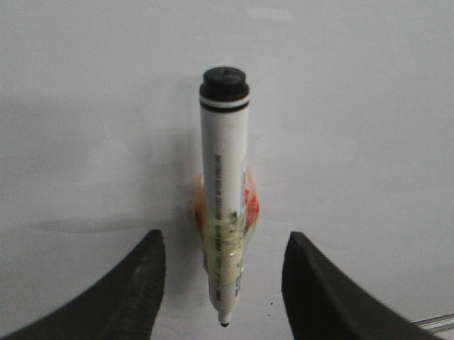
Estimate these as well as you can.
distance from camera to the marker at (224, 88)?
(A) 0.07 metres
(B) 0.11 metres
B
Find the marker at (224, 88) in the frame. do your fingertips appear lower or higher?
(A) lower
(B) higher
A
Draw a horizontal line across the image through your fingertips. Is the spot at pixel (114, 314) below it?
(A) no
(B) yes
B
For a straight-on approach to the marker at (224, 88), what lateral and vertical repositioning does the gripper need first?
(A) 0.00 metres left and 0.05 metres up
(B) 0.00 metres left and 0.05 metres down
A
